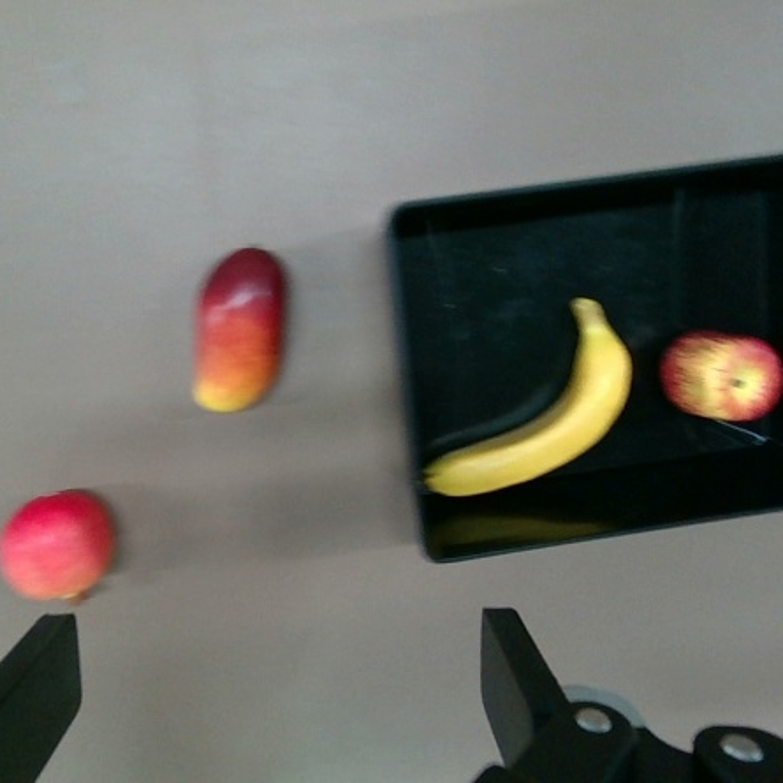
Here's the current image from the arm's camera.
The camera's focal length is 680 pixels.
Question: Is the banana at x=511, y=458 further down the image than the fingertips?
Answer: No.

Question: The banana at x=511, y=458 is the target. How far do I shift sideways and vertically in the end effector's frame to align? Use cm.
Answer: Right: 14.8 cm, down: 3.7 cm.

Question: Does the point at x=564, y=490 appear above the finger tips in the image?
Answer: Yes.

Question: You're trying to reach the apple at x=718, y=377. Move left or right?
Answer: Right.

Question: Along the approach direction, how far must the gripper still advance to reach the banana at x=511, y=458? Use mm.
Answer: About 349 mm.

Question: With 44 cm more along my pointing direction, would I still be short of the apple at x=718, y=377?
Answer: No.

